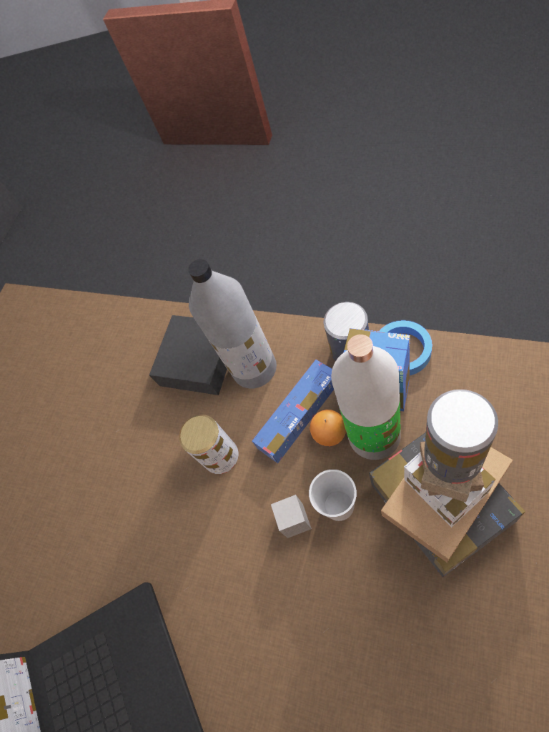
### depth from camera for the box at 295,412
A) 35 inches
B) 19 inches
A

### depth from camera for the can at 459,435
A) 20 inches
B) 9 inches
A

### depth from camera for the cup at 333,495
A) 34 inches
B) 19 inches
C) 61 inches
A

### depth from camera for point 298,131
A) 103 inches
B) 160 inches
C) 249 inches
A

